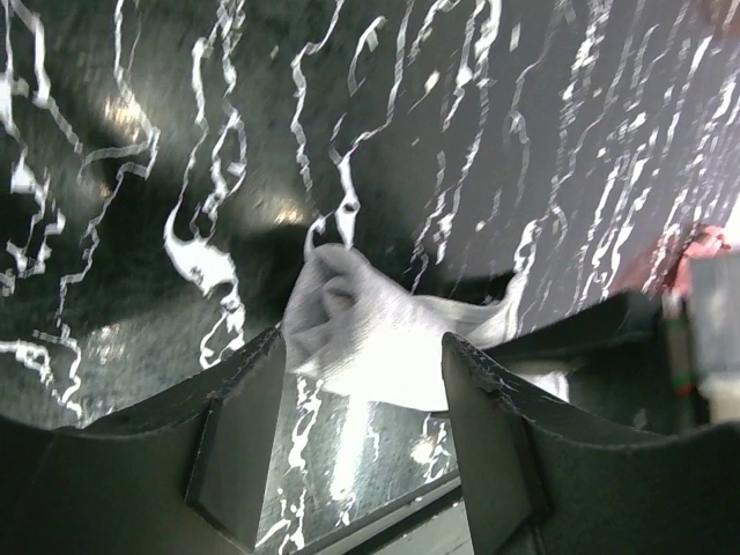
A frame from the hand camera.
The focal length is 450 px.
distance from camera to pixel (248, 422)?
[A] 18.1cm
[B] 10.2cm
[B] 10.2cm
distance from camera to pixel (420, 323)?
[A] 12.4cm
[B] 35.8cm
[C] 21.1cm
[C] 21.1cm
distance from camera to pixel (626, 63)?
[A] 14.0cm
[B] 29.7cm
[B] 29.7cm
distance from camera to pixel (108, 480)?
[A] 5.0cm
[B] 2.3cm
[A] 5.0cm
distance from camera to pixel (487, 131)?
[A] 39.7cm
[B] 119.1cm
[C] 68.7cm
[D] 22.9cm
[D] 22.9cm
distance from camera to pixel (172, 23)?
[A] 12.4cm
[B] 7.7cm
[A] 12.4cm
